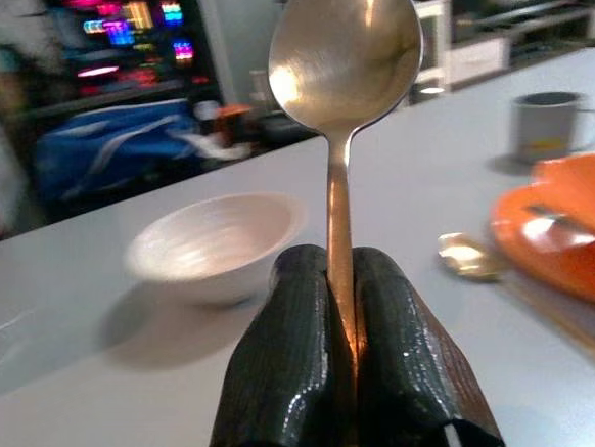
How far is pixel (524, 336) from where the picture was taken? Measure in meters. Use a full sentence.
The range from the camera to pixel (524, 336) is 0.271 m.
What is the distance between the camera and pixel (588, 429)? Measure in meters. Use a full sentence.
From the look of it, pixel (588, 429) is 0.210 m from the camera.
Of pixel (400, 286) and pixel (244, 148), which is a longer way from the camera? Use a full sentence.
Of the two, pixel (400, 286) and pixel (244, 148), the farther is pixel (244, 148).
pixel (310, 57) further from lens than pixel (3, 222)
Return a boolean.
false
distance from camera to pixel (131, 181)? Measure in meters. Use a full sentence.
Pixel (131, 181) appears at a camera distance of 0.786 m.
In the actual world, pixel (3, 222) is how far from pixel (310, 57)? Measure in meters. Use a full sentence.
Between pixel (3, 222) and pixel (310, 57), the distance is 0.723 m.
